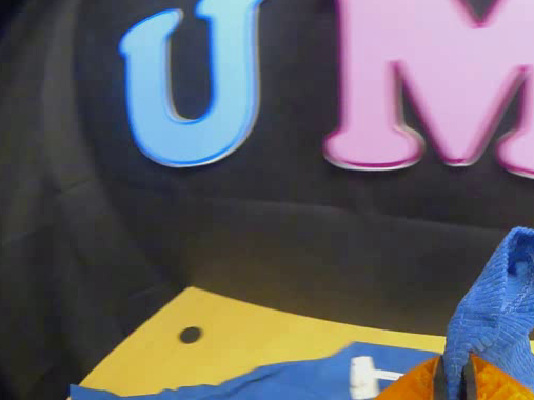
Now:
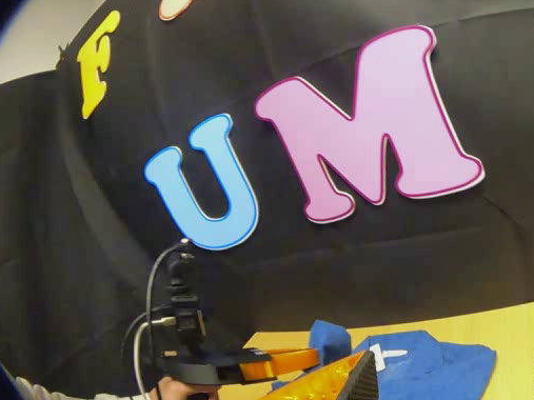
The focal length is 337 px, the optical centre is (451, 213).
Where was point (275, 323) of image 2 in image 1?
[221, 285]
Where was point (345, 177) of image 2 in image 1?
[424, 109]
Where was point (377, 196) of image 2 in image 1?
[463, 153]
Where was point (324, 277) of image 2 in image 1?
[316, 249]
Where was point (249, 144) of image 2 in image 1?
[284, 24]
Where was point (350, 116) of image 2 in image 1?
[478, 22]
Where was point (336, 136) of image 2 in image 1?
[440, 43]
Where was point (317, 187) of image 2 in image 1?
[367, 112]
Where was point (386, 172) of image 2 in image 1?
[496, 121]
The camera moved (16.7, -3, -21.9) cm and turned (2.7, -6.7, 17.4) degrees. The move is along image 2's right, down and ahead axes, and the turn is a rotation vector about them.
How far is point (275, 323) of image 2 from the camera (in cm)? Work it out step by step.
In image 1: (221, 285)
Lens distortion: too large to triangulate
Depth by eye ≈ 79.5 cm
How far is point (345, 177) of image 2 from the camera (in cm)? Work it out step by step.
In image 1: (424, 109)
Lens distortion: too large to triangulate
Depth by eye ≈ 57.7 cm
